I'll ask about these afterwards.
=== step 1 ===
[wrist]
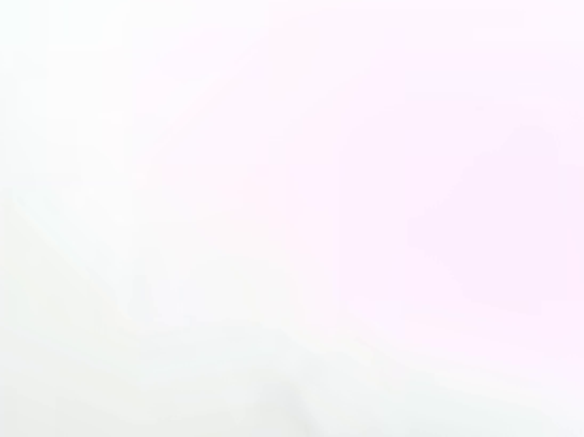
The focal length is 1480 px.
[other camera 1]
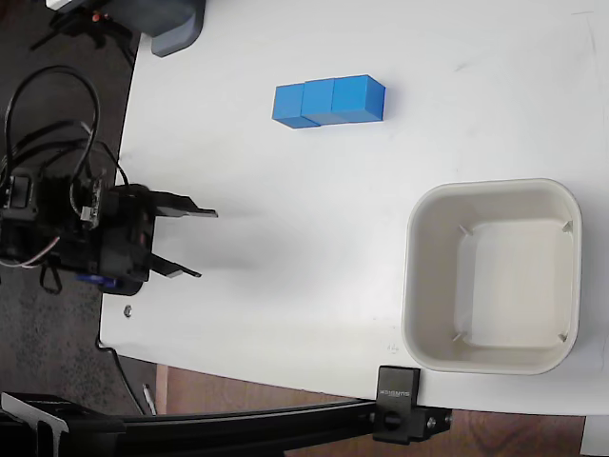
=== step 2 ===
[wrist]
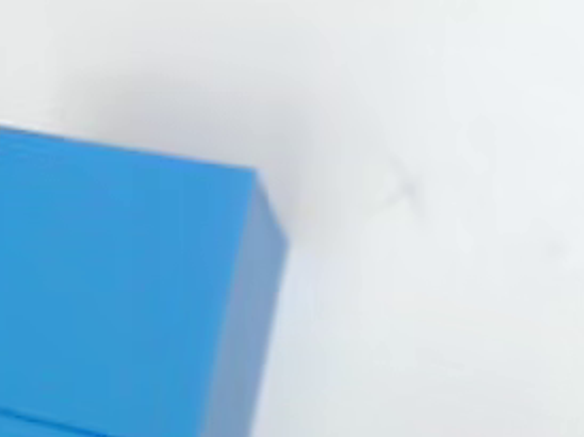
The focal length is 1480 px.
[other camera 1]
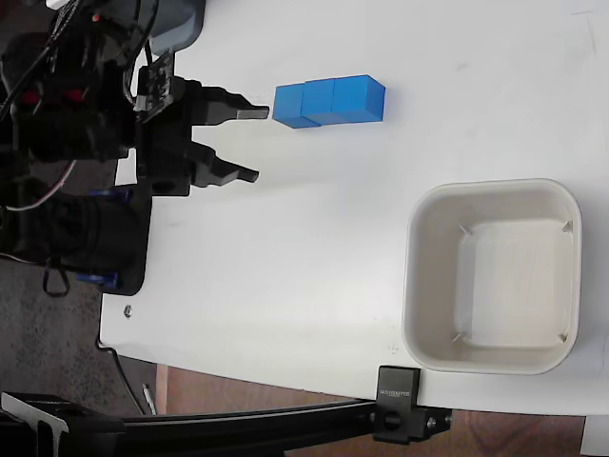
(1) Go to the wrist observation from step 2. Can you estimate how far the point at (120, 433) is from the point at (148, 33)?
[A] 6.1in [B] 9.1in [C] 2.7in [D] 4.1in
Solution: [D]
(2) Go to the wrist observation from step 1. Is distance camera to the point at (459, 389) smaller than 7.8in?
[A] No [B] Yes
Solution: [A]
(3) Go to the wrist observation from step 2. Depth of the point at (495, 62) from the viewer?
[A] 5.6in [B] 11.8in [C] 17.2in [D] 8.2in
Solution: [B]
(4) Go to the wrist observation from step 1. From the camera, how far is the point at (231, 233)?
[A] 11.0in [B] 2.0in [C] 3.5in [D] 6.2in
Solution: [A]
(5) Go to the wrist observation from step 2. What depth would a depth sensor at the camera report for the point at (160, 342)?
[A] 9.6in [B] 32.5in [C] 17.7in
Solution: [A]
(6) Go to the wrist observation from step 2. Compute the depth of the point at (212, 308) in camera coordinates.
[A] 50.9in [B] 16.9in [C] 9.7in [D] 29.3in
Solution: [C]
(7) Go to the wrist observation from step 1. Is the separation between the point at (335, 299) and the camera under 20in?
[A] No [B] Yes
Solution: [B]
